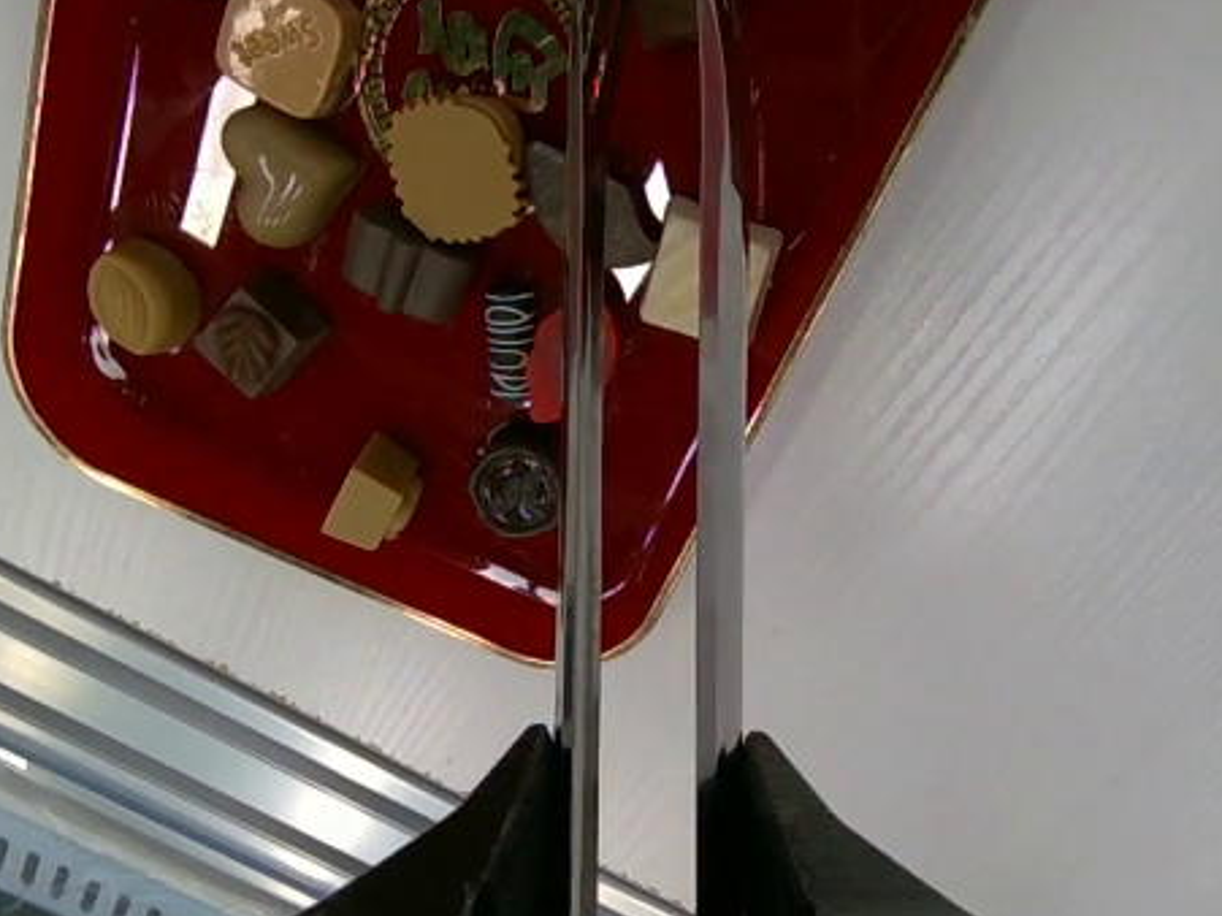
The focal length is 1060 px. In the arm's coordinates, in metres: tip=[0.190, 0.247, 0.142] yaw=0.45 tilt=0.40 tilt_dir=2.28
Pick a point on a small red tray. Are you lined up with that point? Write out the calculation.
Small red tray: at (846, 50)
Where the gripper would land: (711, 454)
Gap right in the image ≈ 0.026 m
Gap up in the image ≈ 0.088 m
Image right, in the arm's axes = (cos(yaw), sin(yaw)) = (cos(0.45), sin(0.45)) = (0.900, 0.435)
Image up, in the arm's axes = (-sin(yaw), cos(yaw)) = (-0.435, 0.900)
Move = gap right × image right + gap up × image up = 0.026 × (0.900, 0.435) + 0.088 × (-0.435, 0.900) = (-0.015, 0.091) m
Goal = tip + move = (0.190, 0.247) + (-0.015, 0.091) = (0.175, 0.338) m
Distance to move = √((-0.015)² + 0.091²) = 0.092 m
Lined up (within 0.02 m)? 0.092 ≥ 0.02, so no
